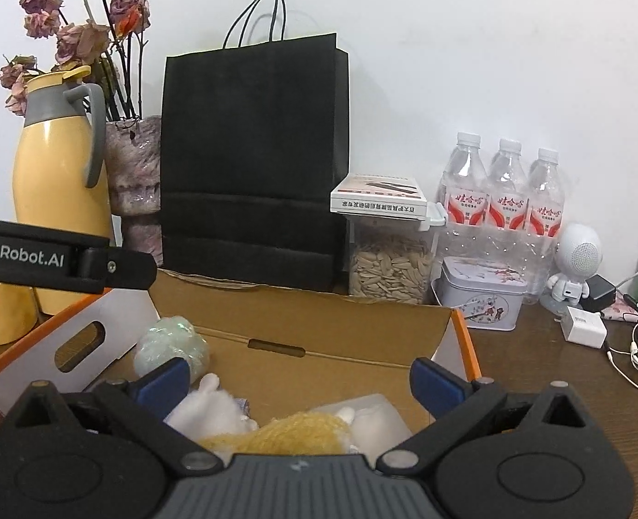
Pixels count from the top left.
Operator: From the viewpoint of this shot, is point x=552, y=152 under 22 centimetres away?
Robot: no
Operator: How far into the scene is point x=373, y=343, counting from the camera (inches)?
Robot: roughly 12.2 inches
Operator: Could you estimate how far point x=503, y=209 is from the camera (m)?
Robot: roughly 0.410 metres
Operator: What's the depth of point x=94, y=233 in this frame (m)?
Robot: roughly 0.366 metres
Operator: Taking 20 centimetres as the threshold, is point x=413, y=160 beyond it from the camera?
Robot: yes
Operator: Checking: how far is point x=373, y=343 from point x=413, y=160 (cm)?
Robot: roughly 28.6 centimetres
